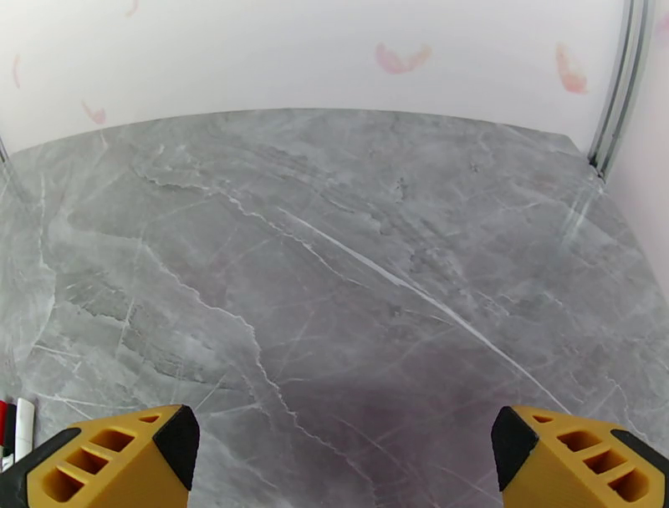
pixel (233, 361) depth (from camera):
0.194 m
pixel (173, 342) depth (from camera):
0.201 m
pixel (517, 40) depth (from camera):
0.321 m
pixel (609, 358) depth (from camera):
0.181 m
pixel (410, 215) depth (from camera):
0.279 m
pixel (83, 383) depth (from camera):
0.173 m
